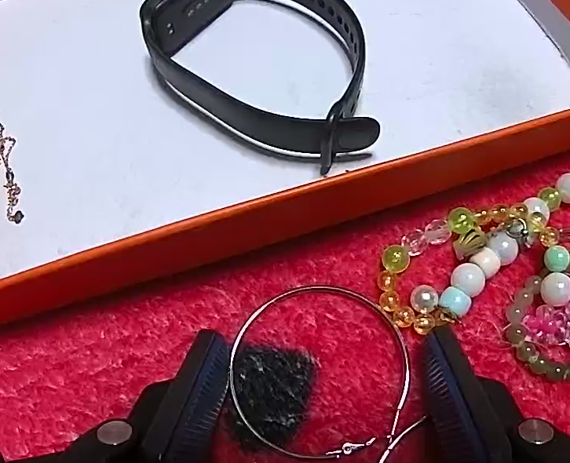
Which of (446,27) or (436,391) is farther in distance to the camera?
(446,27)

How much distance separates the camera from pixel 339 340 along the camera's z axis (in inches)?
5.11

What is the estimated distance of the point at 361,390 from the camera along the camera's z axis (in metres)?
0.123

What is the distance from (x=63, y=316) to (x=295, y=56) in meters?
0.122

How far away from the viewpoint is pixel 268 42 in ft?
0.573

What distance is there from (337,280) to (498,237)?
4.9 centimetres

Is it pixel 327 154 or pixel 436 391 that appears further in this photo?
pixel 327 154

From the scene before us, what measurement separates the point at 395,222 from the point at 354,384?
0.050 metres

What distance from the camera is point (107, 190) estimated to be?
0.154m

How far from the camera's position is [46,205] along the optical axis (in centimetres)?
15.4

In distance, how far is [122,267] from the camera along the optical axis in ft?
0.405

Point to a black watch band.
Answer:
(257,63)

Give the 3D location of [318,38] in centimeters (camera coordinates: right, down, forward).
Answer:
(1.2, -7.4, 17.4)

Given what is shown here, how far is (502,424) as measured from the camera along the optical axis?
81 millimetres

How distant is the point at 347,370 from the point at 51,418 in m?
0.089

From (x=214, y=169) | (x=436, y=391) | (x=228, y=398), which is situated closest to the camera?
(x=436, y=391)

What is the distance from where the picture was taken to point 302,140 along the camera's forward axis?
0.142 m

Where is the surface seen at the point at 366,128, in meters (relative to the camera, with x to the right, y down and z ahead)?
(0.024, -0.030, 0.139)
